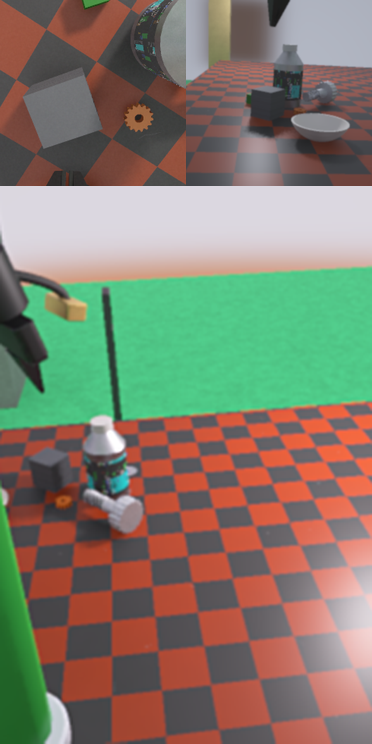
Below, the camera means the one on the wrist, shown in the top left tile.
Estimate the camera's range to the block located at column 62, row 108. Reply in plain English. Looks like 21.1 cm.
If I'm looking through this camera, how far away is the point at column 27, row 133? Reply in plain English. Estimated at 26.3 cm.
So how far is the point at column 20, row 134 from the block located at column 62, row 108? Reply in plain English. Roughly 7.3 cm.
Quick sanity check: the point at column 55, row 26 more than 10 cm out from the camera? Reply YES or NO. YES
